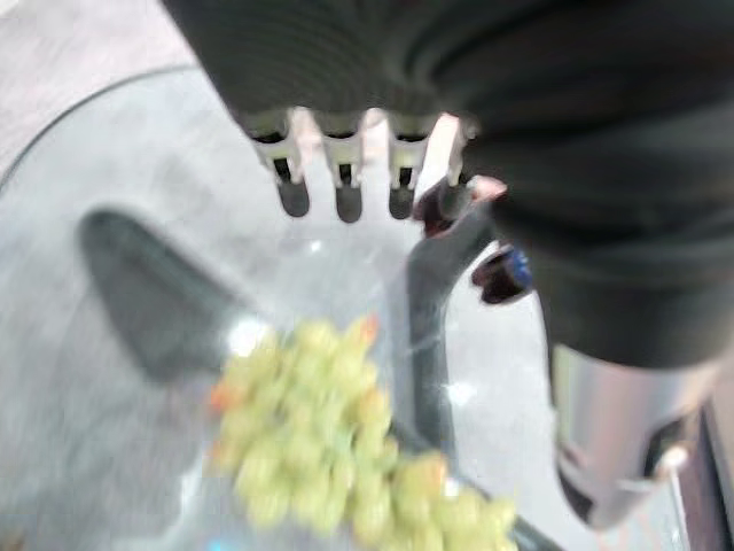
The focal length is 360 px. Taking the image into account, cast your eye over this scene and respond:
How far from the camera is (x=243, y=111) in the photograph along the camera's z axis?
0.270ft

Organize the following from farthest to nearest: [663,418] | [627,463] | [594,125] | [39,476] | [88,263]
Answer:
[88,263] → [39,476] → [627,463] → [663,418] → [594,125]

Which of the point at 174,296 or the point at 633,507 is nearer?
the point at 633,507

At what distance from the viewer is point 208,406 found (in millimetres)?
264

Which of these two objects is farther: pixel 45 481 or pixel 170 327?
pixel 170 327

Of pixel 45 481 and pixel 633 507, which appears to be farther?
pixel 45 481

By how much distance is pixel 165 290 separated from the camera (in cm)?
28.4

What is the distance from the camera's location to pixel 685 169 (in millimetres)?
41

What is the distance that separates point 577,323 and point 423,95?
1.92 inches

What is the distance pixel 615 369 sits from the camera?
0.229 feet

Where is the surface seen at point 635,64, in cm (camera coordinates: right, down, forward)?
(2.7, -2.4, 3.7)

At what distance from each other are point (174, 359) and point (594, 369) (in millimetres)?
280

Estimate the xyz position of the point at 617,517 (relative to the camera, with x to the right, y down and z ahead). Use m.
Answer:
(0.072, 0.066, 0.107)

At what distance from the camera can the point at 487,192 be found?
0.347m

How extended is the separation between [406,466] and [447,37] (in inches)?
9.12

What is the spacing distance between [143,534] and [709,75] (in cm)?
30.6

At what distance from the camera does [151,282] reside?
0.924 ft

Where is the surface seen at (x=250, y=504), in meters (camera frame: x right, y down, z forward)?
(-0.067, 0.110, 0.190)

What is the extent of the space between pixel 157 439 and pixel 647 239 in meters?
0.289

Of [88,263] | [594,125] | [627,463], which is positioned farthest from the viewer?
[88,263]

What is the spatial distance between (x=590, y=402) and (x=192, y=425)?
26.2 centimetres

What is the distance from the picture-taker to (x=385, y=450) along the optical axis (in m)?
0.229

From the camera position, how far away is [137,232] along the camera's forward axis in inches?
11.37
